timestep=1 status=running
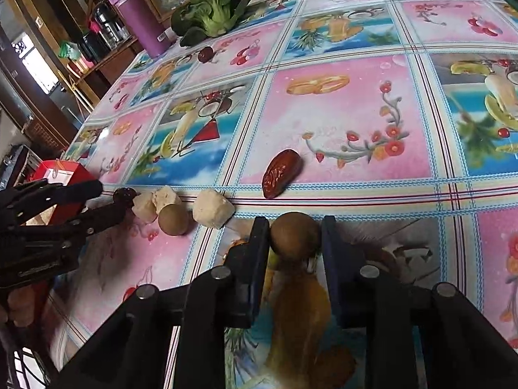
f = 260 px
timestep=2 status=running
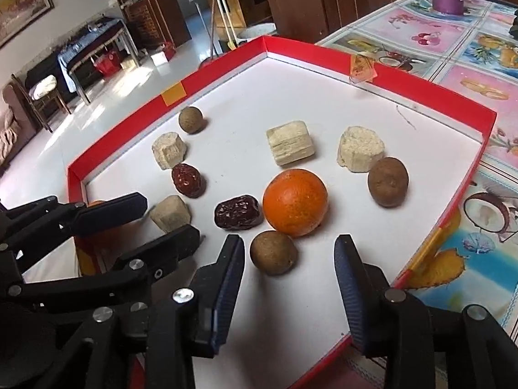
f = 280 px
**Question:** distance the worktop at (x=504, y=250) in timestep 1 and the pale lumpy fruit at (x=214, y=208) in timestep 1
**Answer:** It comes to 0.162m.

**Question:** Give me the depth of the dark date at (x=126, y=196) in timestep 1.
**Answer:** The dark date at (x=126, y=196) in timestep 1 sits about 0.186m away.

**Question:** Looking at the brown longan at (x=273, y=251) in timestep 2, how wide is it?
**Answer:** roughly 0.024m

